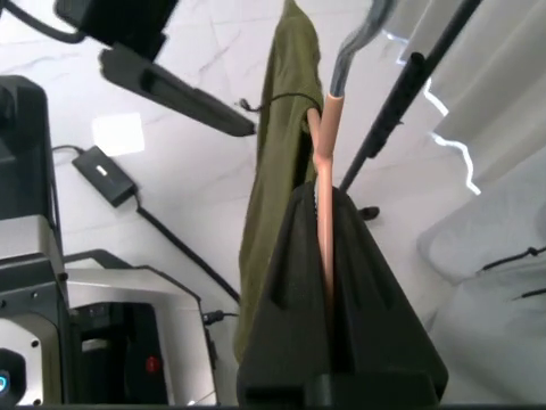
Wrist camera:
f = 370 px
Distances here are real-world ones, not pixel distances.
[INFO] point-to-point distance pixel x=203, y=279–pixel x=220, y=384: 30.1 centimetres
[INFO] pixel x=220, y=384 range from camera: 102.3 centimetres
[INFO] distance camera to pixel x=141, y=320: 84.0 centimetres
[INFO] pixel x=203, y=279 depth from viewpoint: 114.5 centimetres
